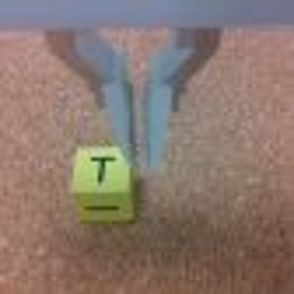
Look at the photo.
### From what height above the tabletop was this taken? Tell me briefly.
The camera is 21.2 centimetres above the tabletop.

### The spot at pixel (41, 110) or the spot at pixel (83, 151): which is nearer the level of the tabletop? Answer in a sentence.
Of the spot at pixel (41, 110) and the spot at pixel (83, 151), the spot at pixel (41, 110) is lower.

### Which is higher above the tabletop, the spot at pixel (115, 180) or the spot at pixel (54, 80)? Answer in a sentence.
Of the spot at pixel (115, 180) and the spot at pixel (54, 80), the spot at pixel (115, 180) is higher.

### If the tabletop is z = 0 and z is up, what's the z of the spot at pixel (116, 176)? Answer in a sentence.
Relative to the tabletop, the height of the spot at pixel (116, 176) is 3.6 centimetres.

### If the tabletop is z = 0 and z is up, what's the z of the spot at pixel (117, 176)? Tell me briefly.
The spot at pixel (117, 176) is 3.6 centimetres above the tabletop.

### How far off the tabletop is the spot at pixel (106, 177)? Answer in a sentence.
Measured up from the tabletop, the spot at pixel (106, 177) is at 3.6 centimetres.

